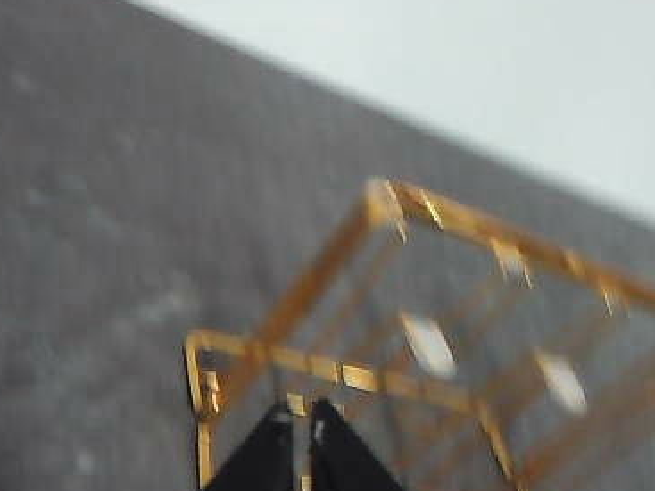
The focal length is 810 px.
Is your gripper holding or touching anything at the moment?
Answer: My gripper doesn't appear to be holding anything, though its dark fingertips are close to a metal frame.
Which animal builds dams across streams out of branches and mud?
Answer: Beavers build dams across streams using branches and mud.
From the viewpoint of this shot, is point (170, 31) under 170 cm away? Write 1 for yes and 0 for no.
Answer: 1
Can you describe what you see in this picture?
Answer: A blurry, tilted view shows a gold metal frame against a mottled grey surface, with dark gripper fingertips at the bottom and a pale area in the top right.
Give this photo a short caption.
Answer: Gold wire frame near a robot gripper
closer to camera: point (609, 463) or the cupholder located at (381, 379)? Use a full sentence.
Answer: Checking point (609, 463) against the cupholder located at (381, 379), the one with less depth is the cupholder located at (381, 379).
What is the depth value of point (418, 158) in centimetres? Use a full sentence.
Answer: Seen from the camera, point (418, 158) lies at a depth of 83.6 cm.
